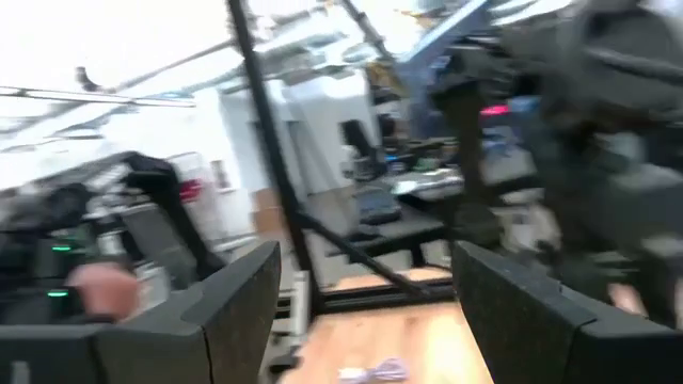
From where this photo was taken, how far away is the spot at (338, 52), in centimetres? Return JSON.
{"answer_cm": 500.5}
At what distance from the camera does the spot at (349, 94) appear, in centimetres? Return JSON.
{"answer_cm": 521.6}
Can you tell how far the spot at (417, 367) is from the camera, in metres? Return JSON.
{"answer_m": 0.521}
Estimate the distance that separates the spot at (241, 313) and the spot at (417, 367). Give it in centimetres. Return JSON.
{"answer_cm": 52.9}
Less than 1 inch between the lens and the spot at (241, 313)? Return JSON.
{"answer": false}
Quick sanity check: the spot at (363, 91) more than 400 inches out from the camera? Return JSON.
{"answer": false}
